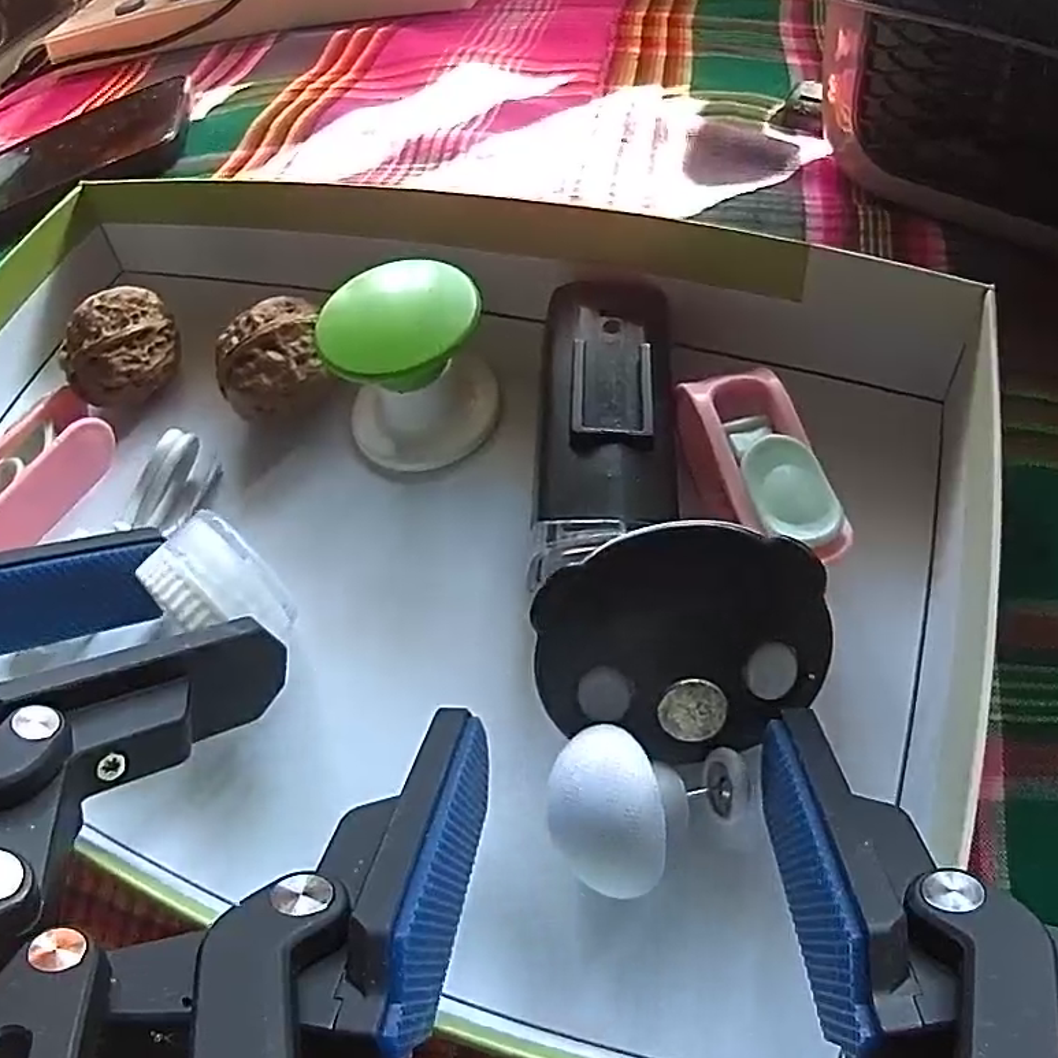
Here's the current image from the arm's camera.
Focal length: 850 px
the white ball near (619, 810) span across: 20 mm
the white ball near (619, 810) compared to the pink case near (71, 464), nearer: the white ball
